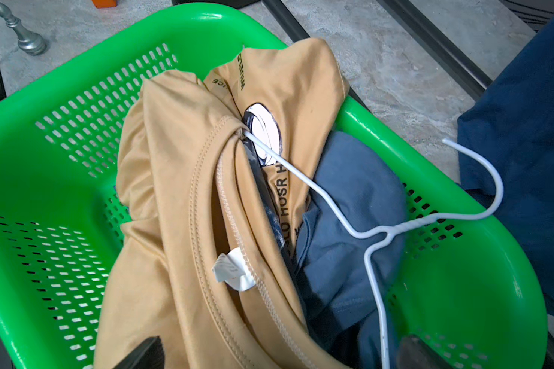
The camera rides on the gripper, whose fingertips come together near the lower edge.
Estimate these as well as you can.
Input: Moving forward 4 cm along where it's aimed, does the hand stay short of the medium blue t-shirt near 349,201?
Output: yes
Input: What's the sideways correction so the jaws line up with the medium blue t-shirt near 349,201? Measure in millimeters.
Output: right by 50
